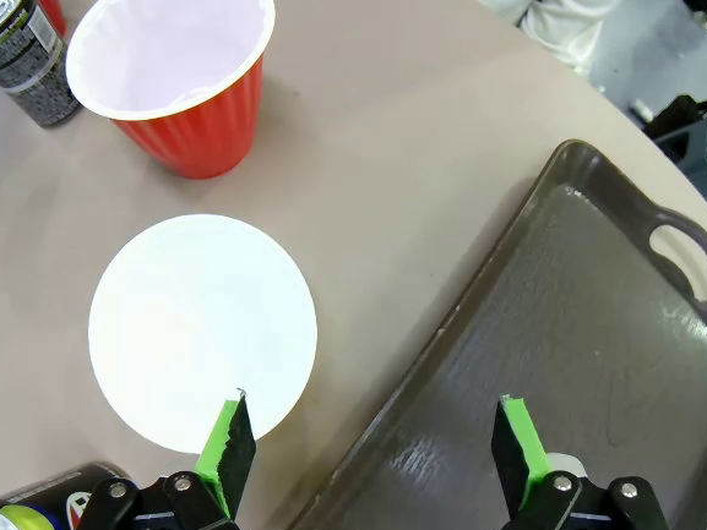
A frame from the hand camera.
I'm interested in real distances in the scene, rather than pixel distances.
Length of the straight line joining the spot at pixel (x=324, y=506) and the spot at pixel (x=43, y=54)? 308 mm
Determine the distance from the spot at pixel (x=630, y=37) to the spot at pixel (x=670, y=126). 664 mm
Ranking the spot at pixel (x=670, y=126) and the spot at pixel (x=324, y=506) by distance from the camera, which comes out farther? the spot at pixel (x=670, y=126)
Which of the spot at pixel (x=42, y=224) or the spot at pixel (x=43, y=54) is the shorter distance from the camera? the spot at pixel (x=43, y=54)
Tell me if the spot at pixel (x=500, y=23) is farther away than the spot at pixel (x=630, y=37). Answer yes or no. no
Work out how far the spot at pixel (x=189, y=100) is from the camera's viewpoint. 158 mm
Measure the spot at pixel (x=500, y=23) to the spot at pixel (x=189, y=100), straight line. 275 mm
